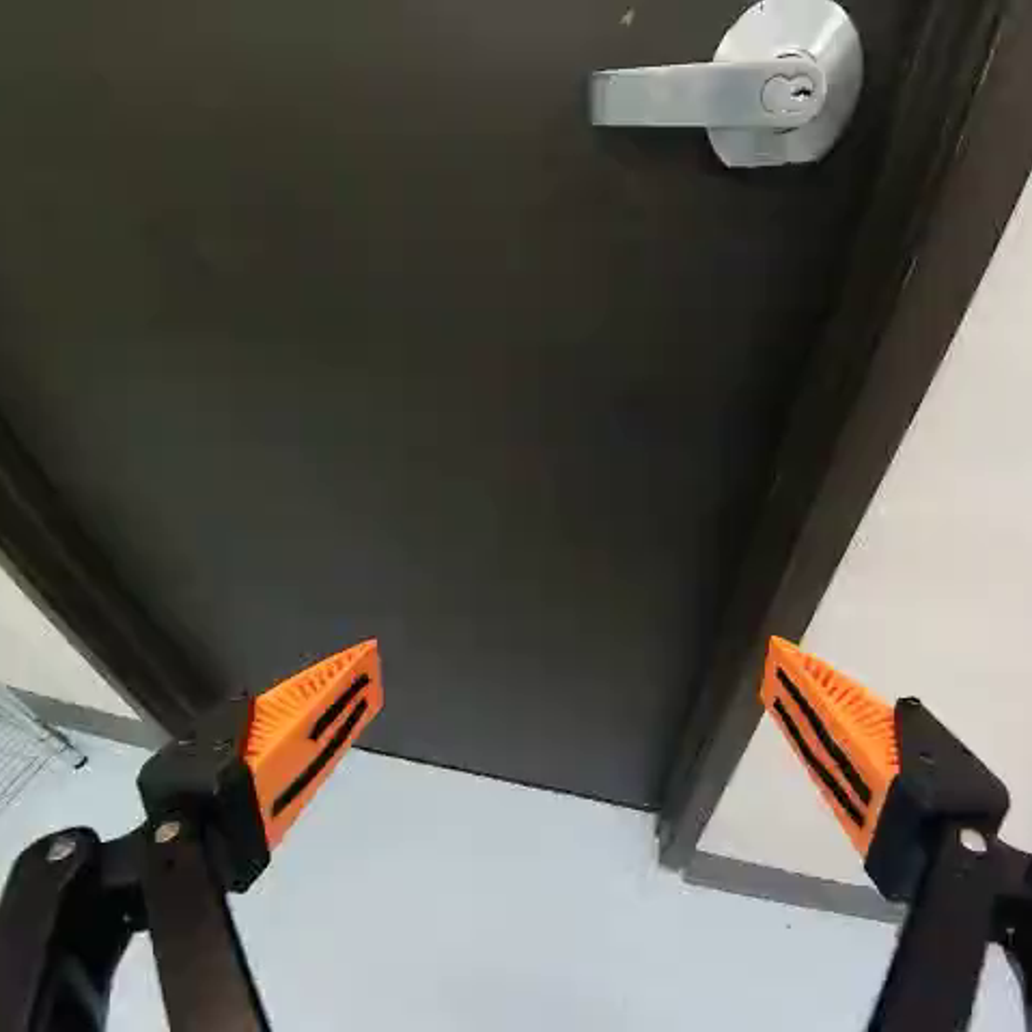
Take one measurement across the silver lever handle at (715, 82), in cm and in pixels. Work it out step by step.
Physical size ≈ 15.4 cm
Edges: (591, 82), (860, 82)
Apparent size = 860 − 591 = 269 px
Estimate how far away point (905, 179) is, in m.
0.277
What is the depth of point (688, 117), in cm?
27.6
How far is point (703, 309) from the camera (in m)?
0.395
